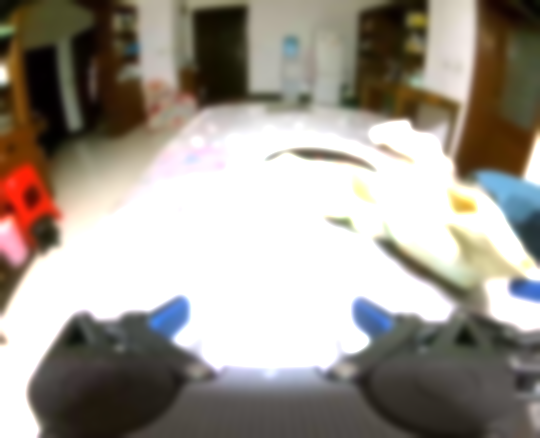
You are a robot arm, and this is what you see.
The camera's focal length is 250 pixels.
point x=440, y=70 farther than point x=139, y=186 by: 134.5cm.
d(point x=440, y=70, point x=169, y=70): 370.4cm.
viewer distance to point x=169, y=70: 303.7cm.
